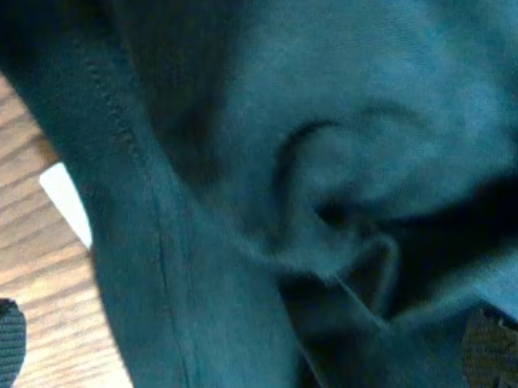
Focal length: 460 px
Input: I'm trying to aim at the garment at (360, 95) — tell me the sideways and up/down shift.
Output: 2.9cm to the right, 3.7cm up
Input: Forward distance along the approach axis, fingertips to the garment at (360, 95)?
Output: 4.0cm
